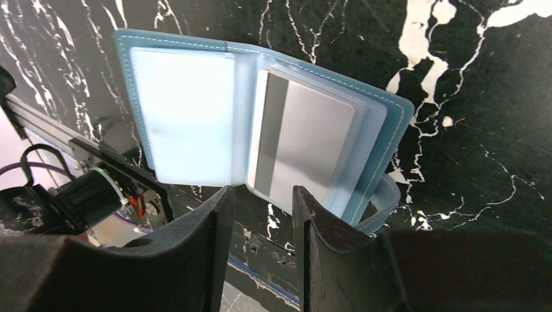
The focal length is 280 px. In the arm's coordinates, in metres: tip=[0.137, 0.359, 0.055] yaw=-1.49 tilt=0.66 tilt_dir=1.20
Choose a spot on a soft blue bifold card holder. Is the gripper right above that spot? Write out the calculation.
Soft blue bifold card holder: pixel (182, 110)
Going straight down, the gripper lands at: (289, 167)
Offset right in the image ≈ -0.057 m
Offset up in the image ≈ 0.031 m
Image right, in the arm's axes = (cos(yaw), sin(yaw)) = (cos(-1.49), sin(-1.49)) = (0.081, -0.997)
Image up, in the arm's axes = (-sin(yaw), cos(yaw)) = (0.997, 0.081)
Move = offset right × image right + offset up × image up = -0.057 × (0.081, -0.997) + 0.031 × (0.997, 0.081) = (0.026, 0.059) m
Goal = tip + move = (0.137, 0.359) + (0.026, 0.059) = (0.163, 0.418) m
Distance to move = √(0.026² + 0.059²) = 0.064 m
Lined up (within 0.02 m)? 0.064 ≥ 0.02, so no
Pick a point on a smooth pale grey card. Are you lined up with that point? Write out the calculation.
Smooth pale grey card: pixel (306, 149)
Going straight down, the gripper lands at: (289, 167)
Offset right in the image ≈ 0.010 m
Offset up in the image ≈ 0.015 m
Image right, in the arm's axes = (cos(yaw), sin(yaw)) = (cos(-1.49), sin(-1.49)) = (0.081, -0.997)
Image up, in the arm's axes = (-sin(yaw), cos(yaw)) = (0.997, 0.081)
Move = offset right × image right + offset up × image up = 0.010 × (0.081, -0.997) + 0.015 × (0.997, 0.081) = (0.016, -0.009) m
Goal = tip + move = (0.137, 0.359) + (0.016, -0.009) = (0.153, 0.350) m
Distance to move = √(0.016² + (-0.009)²) = 0.018 m
Lined up (within 0.02 m)? 0.018 < 0.02, so yes
